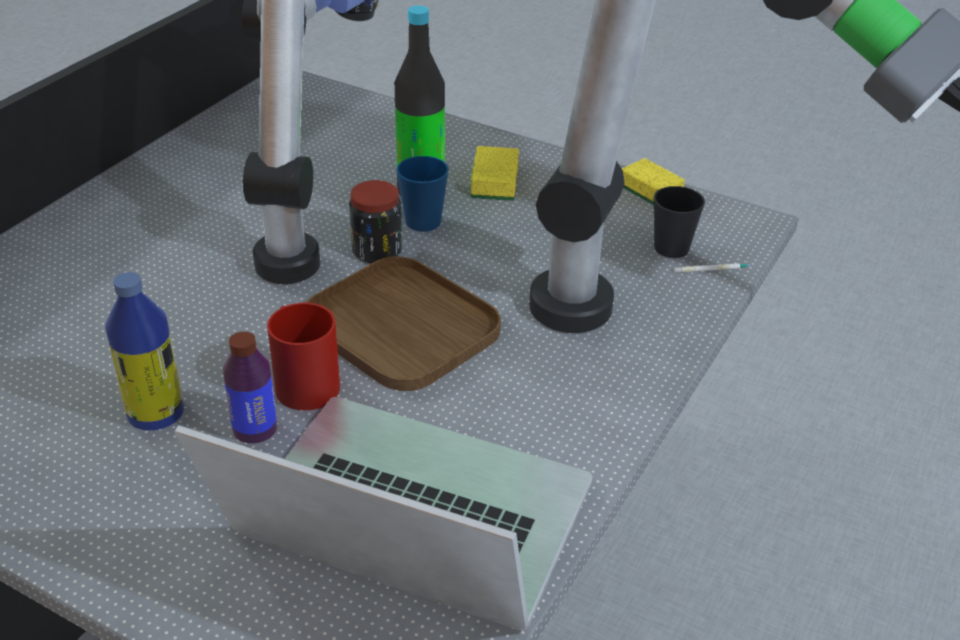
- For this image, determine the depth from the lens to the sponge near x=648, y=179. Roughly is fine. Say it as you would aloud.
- One hundred seventy-seven centimetres
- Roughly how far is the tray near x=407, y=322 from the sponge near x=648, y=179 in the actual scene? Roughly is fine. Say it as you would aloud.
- Fifty centimetres
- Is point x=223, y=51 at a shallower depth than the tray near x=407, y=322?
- No
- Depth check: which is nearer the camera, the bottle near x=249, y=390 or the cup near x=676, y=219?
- The bottle
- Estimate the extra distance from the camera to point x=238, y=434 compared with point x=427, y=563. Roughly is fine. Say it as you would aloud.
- Twenty-five centimetres
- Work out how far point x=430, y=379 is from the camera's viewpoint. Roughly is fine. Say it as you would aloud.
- One hundred forty-two centimetres
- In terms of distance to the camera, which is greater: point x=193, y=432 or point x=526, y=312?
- Point x=526, y=312
